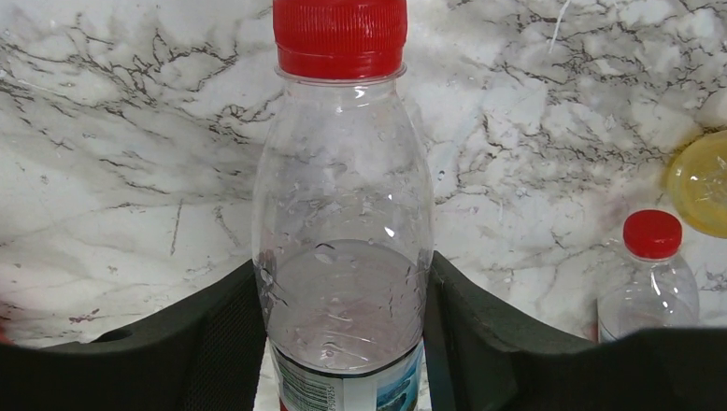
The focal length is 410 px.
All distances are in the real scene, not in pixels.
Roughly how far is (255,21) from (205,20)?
1.9 centimetres

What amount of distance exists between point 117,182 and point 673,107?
322mm

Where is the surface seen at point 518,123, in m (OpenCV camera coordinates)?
(0.087, -0.046, 0.226)

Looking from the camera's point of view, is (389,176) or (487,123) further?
(487,123)

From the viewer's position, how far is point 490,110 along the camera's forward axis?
8.51 inches

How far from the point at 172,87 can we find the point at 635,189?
0.300 m

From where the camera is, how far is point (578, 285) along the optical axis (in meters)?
0.323

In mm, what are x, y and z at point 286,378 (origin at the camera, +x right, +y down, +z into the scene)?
(-23, 52, 121)

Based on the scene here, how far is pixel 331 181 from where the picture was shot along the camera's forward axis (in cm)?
9.8

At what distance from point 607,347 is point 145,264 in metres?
0.207

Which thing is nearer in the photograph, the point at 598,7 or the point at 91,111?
the point at 91,111

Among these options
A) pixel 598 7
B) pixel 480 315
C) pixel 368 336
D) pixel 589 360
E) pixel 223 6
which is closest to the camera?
pixel 589 360

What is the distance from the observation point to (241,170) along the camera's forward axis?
0.626ft

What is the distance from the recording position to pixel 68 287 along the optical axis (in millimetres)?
192

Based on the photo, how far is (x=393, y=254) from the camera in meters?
0.104

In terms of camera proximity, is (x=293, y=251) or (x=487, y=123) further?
(x=487, y=123)

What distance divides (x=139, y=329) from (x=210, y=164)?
11.7 centimetres

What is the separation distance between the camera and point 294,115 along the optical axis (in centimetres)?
9.9

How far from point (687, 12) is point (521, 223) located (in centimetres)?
14.9

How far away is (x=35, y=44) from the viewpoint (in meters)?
0.144

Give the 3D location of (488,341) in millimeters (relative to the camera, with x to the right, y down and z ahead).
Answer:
(21, 23, 69)

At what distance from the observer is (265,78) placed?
0.571ft

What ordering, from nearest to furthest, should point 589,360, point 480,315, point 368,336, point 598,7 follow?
1. point 589,360
2. point 480,315
3. point 368,336
4. point 598,7
